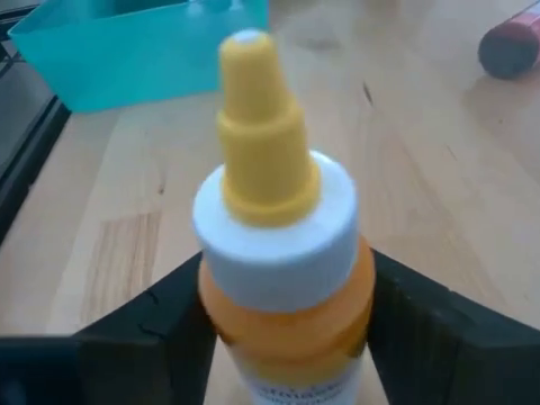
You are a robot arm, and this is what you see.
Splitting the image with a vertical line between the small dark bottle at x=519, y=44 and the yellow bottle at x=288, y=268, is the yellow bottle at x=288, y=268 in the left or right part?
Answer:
left
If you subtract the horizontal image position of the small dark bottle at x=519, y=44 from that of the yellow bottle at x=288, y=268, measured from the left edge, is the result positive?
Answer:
no
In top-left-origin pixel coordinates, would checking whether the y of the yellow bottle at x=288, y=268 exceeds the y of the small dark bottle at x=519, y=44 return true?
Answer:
yes
